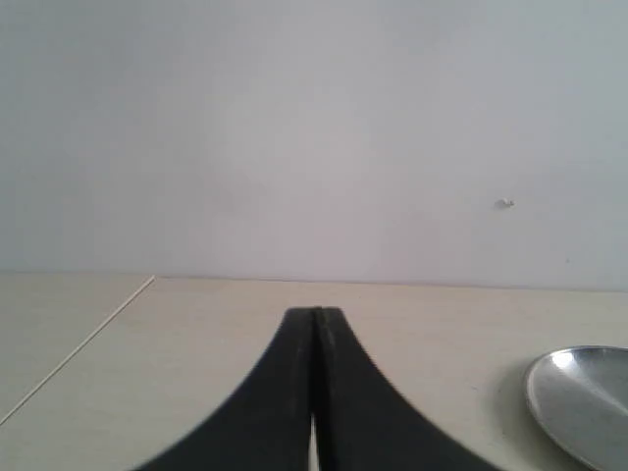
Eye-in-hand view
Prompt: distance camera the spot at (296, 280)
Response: roughly 29.1in

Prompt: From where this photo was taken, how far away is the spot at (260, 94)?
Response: roughly 25.3in

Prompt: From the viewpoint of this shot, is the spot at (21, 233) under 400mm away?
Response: no

